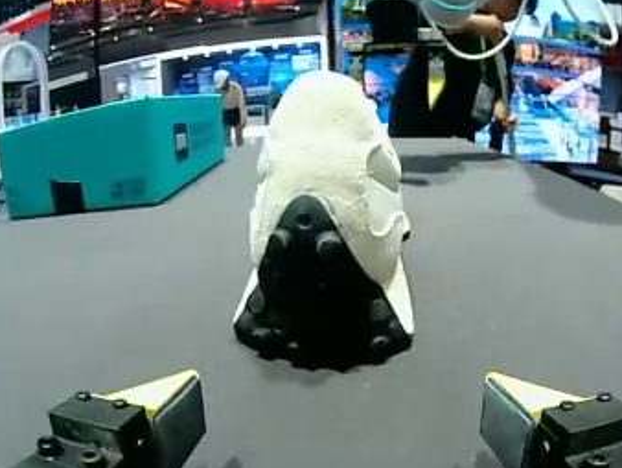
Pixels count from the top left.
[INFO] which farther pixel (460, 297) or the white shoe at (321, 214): pixel (460, 297)
